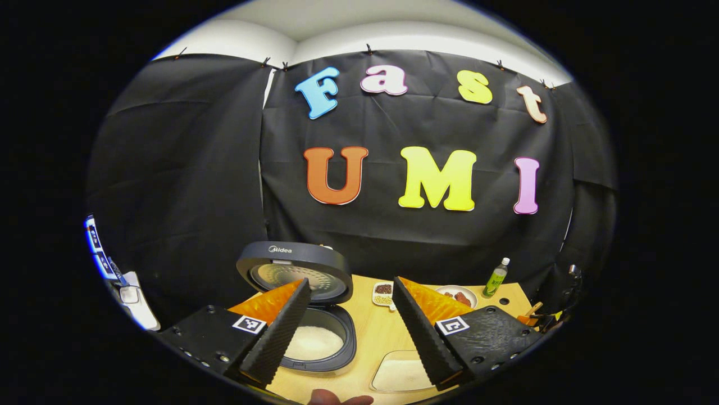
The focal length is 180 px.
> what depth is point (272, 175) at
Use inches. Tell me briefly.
The depth of point (272, 175) is 34.8 in.
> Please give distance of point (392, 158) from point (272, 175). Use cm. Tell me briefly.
Straight-line distance, point (392, 158) to point (272, 175): 63.4 cm.
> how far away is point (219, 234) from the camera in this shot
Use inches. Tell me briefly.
The camera sees point (219, 234) at a depth of 27.1 in.
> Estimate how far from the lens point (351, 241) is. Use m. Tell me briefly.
Point (351, 241) lies at roughly 0.857 m from the camera.
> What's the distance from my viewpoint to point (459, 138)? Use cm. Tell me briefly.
Point (459, 138) has a depth from the camera of 69.2 cm.
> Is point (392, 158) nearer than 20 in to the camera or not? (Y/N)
N
